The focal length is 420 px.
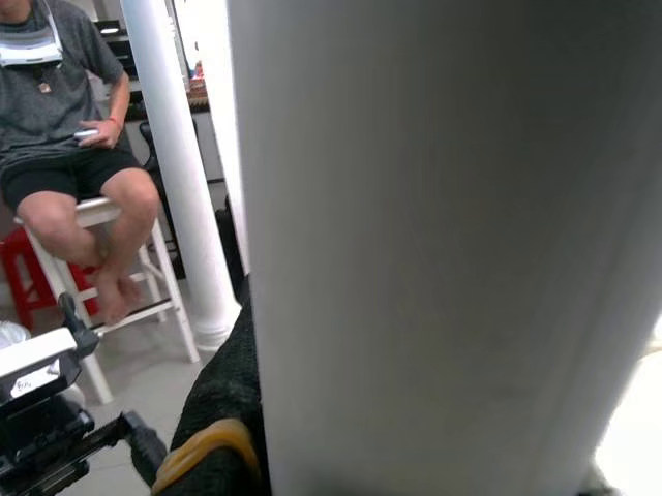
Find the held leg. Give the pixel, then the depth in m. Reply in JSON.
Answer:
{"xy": [455, 249], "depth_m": 0.051}

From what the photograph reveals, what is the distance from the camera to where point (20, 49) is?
1122 mm

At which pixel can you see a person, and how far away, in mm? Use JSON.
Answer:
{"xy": [62, 135], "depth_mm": 1222}

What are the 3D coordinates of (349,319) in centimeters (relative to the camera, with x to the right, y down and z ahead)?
(0.3, 1.1, 5.6)

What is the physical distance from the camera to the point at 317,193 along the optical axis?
0.173 ft

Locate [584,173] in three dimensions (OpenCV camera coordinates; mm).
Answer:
(30, -8, 48)

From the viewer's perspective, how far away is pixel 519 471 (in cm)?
6.3

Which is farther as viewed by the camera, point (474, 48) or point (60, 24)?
point (60, 24)

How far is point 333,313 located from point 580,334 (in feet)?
0.106

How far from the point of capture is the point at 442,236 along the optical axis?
51mm

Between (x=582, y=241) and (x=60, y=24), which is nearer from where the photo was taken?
(x=582, y=241)

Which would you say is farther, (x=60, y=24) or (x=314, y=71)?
(x=60, y=24)

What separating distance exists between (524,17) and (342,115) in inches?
0.86

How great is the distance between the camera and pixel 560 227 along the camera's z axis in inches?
1.96

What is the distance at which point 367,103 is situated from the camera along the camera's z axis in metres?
0.049

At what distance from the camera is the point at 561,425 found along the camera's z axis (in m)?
0.060

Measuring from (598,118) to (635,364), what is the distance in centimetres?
3.9

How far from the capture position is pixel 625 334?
56mm

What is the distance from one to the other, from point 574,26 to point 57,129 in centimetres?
145.5
